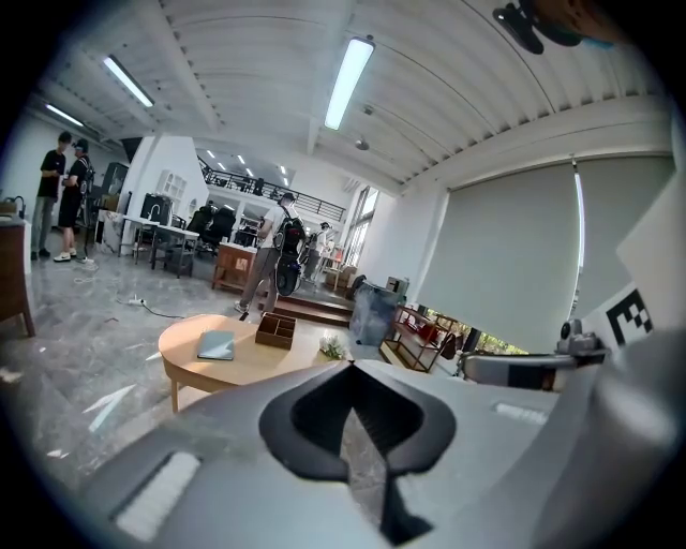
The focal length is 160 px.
the spot at pixel (389,313)-the spot at pixel (403,262) closer to camera:
the spot at pixel (389,313)
farther one between the spot at pixel (229,269) and the spot at pixel (358,174):
the spot at pixel (358,174)
depth at the spot at pixel (386,243):
3.08 m
the spot at pixel (355,240) z distance from camera:
4.61 m
the spot at pixel (433,221) depth from viewpoint:
2.02 m
Euclidean distance the spot at pixel (358,174) to the spot at pixel (355,240):
2.13 m
